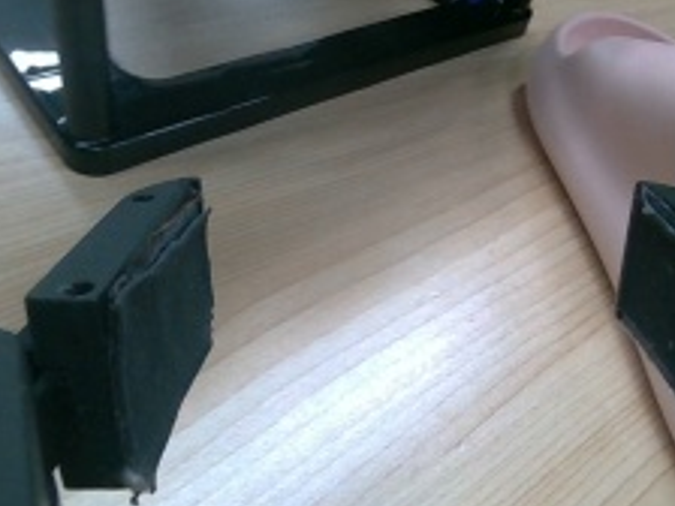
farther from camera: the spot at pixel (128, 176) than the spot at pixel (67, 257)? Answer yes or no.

Yes

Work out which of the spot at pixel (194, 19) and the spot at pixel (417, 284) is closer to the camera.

The spot at pixel (417, 284)

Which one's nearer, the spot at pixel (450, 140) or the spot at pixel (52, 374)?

The spot at pixel (52, 374)

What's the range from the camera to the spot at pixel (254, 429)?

7.4 inches

